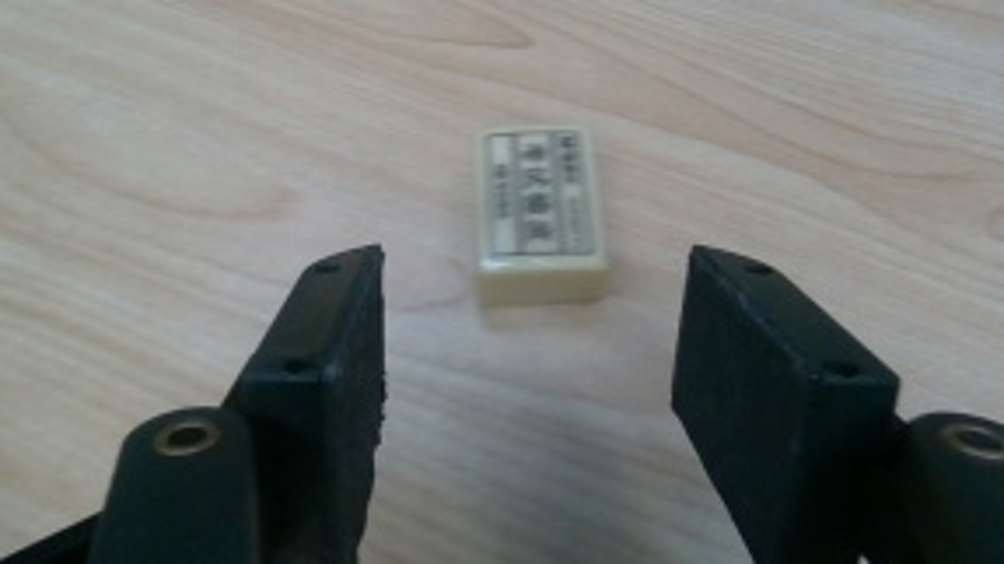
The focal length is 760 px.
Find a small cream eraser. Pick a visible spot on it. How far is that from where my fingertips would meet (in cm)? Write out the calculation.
Where the fingertips would meet: at (517, 320), depth ≈ 11.2 cm
Small cream eraser: at (543, 250), depth ≈ 13.0 cm
Ahead = object depth − fingertip depth = 13.0 − 11.2 = 1.8 cm
Right of the fingertips ≈ 0.6 cm
Down from the fingertips ≈ -1.1 cm
Straight-line distance = √(ahead² + right² + down²) = √(1.8² + 0.6² + (-1.1)²) = 2.2 cm
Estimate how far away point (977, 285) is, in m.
0.137
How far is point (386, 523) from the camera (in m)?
0.120
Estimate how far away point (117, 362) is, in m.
0.137
